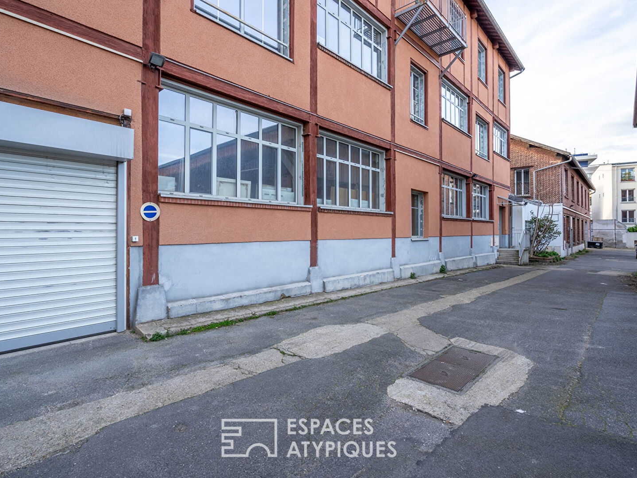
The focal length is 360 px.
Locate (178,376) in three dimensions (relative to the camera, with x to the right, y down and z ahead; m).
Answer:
(-1.58, 1.55, 3.95)

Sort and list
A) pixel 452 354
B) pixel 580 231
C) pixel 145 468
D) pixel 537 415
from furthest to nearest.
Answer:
pixel 580 231 → pixel 452 354 → pixel 537 415 → pixel 145 468

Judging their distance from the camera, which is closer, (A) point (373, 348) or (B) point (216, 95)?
(A) point (373, 348)

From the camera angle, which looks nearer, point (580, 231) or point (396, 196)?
point (396, 196)

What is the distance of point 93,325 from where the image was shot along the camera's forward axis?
537cm

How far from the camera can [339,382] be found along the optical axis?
12.7 feet

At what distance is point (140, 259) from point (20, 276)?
1543 mm

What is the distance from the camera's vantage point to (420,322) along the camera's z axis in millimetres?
6454

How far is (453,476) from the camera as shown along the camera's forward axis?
2.40 metres

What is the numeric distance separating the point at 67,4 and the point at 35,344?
4.90m

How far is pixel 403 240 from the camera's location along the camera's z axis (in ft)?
40.6

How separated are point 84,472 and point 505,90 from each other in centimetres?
2585

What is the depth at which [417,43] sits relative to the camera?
522 inches

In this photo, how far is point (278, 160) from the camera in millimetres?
8477

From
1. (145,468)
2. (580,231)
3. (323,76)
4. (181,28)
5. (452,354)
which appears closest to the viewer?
(145,468)

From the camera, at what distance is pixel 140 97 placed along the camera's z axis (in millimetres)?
5821

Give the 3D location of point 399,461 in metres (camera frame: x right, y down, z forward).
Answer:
(0.58, 1.59, 2.56)

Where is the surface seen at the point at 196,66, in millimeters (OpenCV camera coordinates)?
(-2287, -3229, 6597)

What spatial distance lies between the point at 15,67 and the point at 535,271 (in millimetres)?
17988

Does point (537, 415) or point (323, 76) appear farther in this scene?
point (323, 76)

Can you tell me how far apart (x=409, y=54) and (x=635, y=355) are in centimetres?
1149

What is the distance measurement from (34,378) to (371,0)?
488 inches

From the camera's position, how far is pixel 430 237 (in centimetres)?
1392
